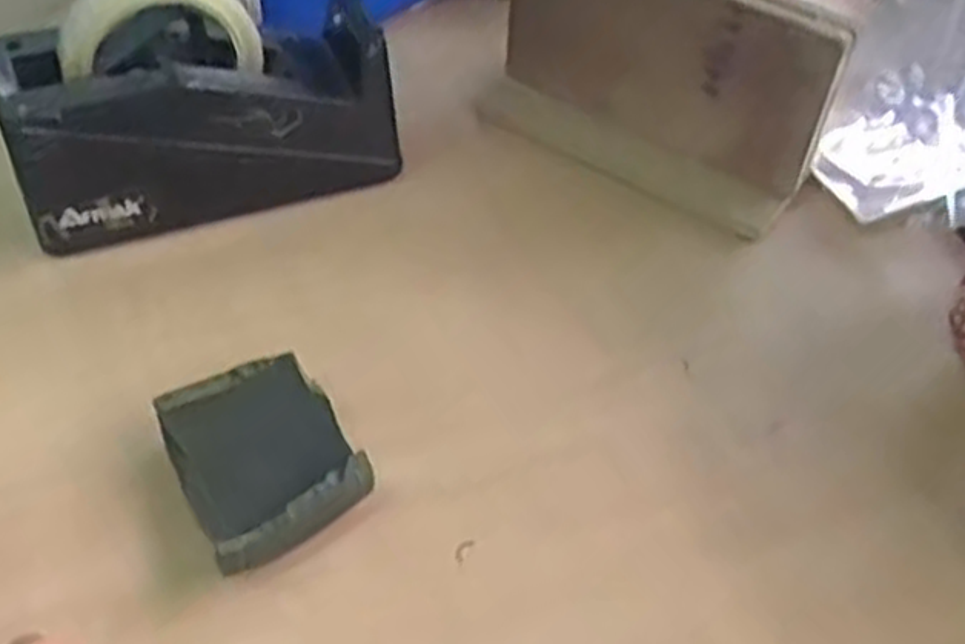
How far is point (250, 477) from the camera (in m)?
0.440
